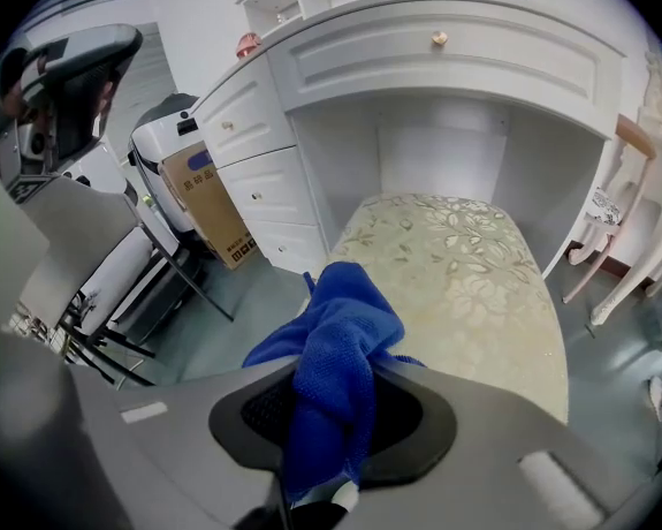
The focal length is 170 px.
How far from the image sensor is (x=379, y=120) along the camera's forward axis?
2.158 feet

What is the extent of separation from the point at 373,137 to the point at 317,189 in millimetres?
499

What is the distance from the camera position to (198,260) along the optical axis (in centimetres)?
97.5

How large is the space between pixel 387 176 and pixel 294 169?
0.64 m

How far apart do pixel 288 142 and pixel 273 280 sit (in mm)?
618

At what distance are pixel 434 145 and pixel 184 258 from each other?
1438mm

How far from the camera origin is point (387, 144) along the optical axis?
0.73m

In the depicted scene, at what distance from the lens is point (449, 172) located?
66.9 centimetres

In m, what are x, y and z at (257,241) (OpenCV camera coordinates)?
(-0.336, -0.108, 0.760)

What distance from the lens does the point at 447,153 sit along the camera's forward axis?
2.030ft

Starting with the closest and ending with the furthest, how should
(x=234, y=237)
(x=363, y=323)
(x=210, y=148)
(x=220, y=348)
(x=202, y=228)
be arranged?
(x=363, y=323)
(x=210, y=148)
(x=220, y=348)
(x=202, y=228)
(x=234, y=237)

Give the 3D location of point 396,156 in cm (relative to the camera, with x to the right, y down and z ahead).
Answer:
(31.9, -53.8, 74.6)

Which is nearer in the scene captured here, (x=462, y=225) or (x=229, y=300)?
(x=462, y=225)

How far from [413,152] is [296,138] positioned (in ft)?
2.08

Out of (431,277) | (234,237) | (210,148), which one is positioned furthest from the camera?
(234,237)

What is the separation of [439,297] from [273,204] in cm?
53.1

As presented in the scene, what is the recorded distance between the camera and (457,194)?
28.18 inches

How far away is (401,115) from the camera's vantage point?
0.60 meters

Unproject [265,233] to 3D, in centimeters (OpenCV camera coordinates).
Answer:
(-26.5, -12.8, 67.5)

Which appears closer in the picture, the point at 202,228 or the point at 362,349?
the point at 362,349

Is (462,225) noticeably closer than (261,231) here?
Yes

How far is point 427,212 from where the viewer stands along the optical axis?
8.34 inches

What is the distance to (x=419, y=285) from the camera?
0.14m
